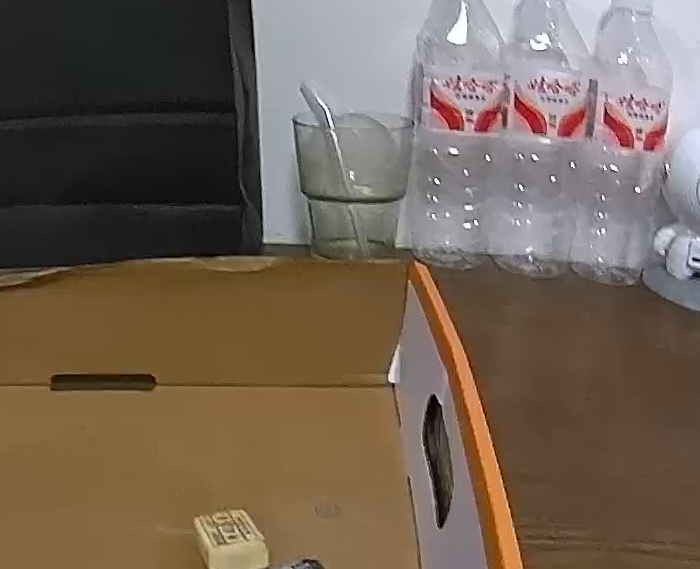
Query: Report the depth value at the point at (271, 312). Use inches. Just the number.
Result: 15
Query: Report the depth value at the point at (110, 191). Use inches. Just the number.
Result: 19
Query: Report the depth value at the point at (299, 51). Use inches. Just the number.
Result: 22
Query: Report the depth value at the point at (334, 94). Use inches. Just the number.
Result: 23
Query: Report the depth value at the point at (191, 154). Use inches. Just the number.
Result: 18
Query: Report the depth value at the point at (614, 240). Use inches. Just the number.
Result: 22
